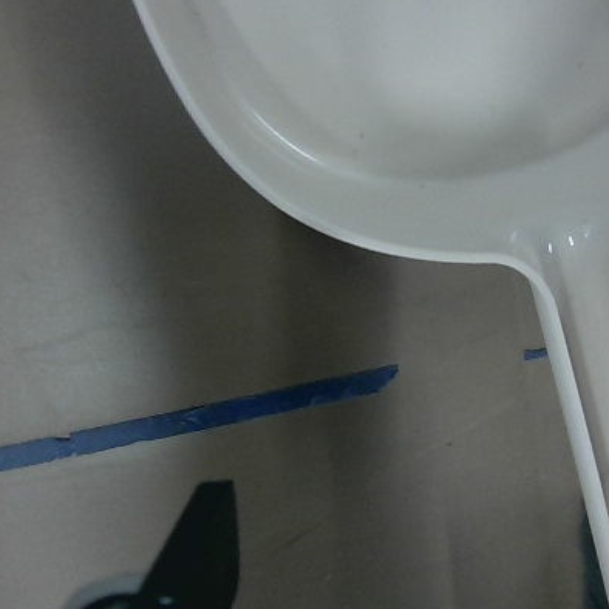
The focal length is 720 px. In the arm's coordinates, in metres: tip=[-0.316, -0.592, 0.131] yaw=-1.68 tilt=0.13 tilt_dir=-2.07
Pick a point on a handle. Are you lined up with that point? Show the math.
Handle: at (580, 265)
Going straight down, the gripper lands at: (388, 334)
Error right in the picture ~ 0.054 m
Error up in the picture ~ 0.038 m
Picture right, in the arm's axes = (cos(yaw), sin(yaw)) = (cos(-1.68), sin(-1.68)) = (-0.109, -0.994)
Picture up, in the arm's axes = (-sin(yaw), cos(yaw)) = (0.994, -0.109)
Move = error right * picture right + error up * picture up = 0.054 * (-0.109, -0.994) + 0.038 * (0.994, -0.109) = (0.032, -0.058) m
New position = tip + move = (-0.316, -0.592) + (0.032, -0.058) = (-0.284, -0.650) m
Length of the move = sqrt(0.032**2 + (-0.058)**2) = 0.066 m
Lined up (within 0.02 m)? 0.066 >= 0.02, so no
